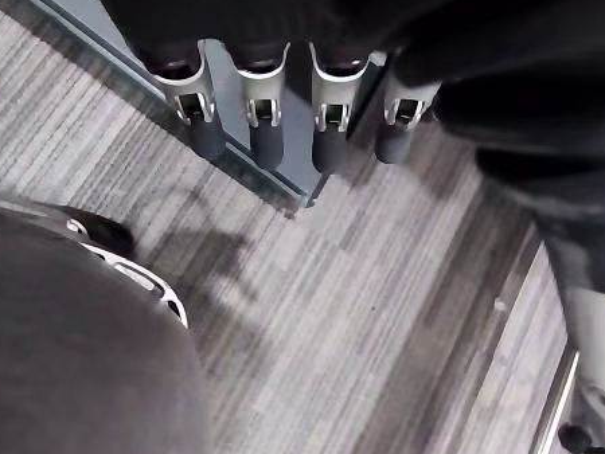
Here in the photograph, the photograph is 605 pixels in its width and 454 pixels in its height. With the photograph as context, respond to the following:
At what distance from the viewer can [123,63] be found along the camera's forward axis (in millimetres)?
461

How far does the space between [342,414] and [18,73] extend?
0.680 m

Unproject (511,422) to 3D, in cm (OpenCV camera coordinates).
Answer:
(44.1, 41.2, 82.1)

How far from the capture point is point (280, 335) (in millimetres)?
647

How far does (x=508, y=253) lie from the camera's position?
0.850 metres

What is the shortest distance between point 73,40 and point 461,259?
0.727m

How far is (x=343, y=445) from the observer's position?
0.675 metres

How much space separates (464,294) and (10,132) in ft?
2.546

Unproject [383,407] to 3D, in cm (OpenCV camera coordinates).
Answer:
(14.7, 32.6, 71.0)

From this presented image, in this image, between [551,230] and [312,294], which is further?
[312,294]

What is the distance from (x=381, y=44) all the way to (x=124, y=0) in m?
0.047

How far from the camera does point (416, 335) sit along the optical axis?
74.6 cm

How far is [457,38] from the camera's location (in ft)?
0.206

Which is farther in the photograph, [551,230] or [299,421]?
[299,421]

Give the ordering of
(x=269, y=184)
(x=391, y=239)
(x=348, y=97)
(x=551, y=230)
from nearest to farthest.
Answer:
(x=551, y=230) < (x=348, y=97) < (x=269, y=184) < (x=391, y=239)

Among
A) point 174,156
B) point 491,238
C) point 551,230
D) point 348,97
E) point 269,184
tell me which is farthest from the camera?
point 491,238

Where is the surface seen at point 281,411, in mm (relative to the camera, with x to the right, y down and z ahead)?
(-34, 298, 639)

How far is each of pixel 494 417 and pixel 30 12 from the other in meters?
1.025

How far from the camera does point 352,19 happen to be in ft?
0.229

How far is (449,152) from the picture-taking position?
80.6cm

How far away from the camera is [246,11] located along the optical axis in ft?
0.252

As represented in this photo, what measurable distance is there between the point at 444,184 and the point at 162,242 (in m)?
0.529

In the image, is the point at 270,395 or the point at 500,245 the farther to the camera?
the point at 500,245
